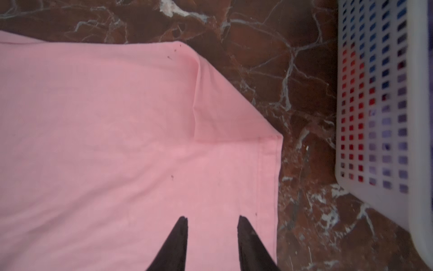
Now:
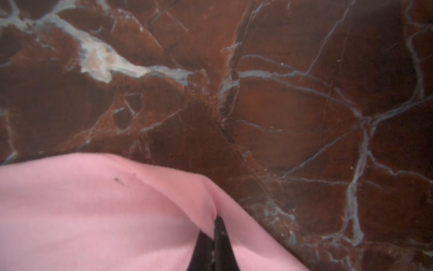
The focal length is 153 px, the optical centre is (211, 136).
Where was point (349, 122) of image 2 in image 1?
[284, 48]
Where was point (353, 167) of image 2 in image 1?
[285, 71]
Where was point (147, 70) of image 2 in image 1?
[188, 14]
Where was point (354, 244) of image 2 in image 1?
[286, 110]
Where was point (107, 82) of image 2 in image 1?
[171, 16]
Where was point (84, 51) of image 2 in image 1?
[162, 2]
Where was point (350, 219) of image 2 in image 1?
[284, 97]
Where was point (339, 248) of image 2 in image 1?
[278, 111]
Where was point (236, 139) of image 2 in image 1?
[228, 49]
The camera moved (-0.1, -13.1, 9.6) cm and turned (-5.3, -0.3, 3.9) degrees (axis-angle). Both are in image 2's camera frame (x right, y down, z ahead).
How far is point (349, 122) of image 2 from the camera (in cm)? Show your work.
In image 1: (284, 48)
Lens distortion: small, but non-square pixels can throw off triangulation
Depth: about 10.5 cm
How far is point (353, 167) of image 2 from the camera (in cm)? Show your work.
In image 1: (285, 71)
Lens distortion: small
Without the rotation = (285, 71) rotated by (5.3, 0.3, -3.9) degrees = (284, 48)
Disparity in y = 48 - 167 = -119 px
Pixels from centre = 48 - 136 = -88 px
Depth = (focal length * move down - pixels from centre * move ahead) / disparity = (153 * (-13.1) - (-88) * 9.6) / (-119) = (-2004.3 - (-844.8)) / (-119) = -1159.5 / (-119) = 9.7 cm
